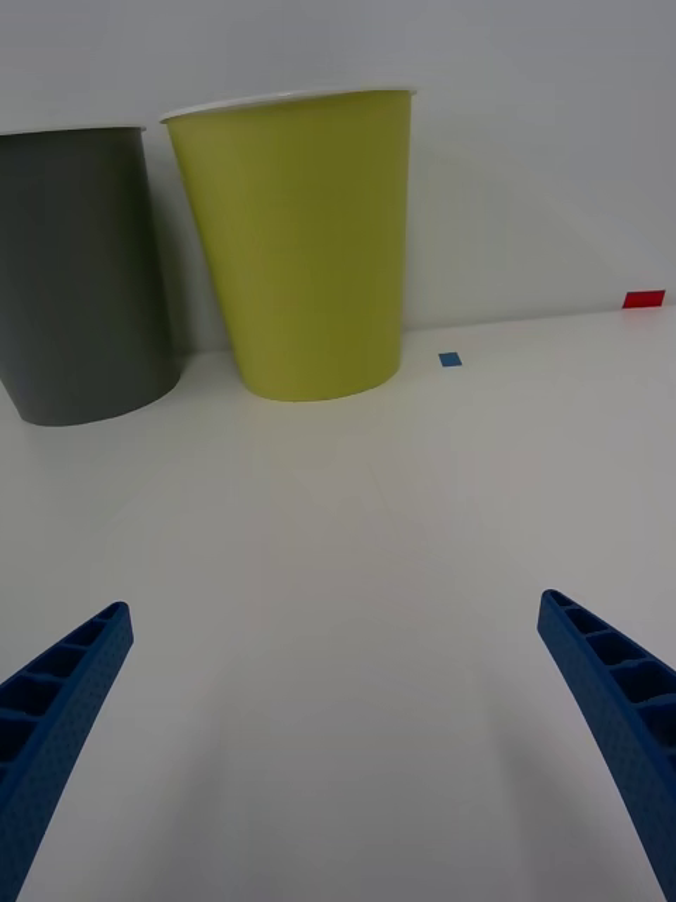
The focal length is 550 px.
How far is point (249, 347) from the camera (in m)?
0.49
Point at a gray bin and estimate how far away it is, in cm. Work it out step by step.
Pixel: (83, 312)
Edge pixels: (59, 131), (95, 419)
Span in pixels = sqrt((95 - 59)^2 + (419 - 131)^2) = 290 px
Physical span ≈ 22.9 cm
Depth = focal length * physical span / span in pixels = 550 * 22.9 / 290 = 43.4 cm
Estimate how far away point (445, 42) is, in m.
0.50
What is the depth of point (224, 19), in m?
0.49
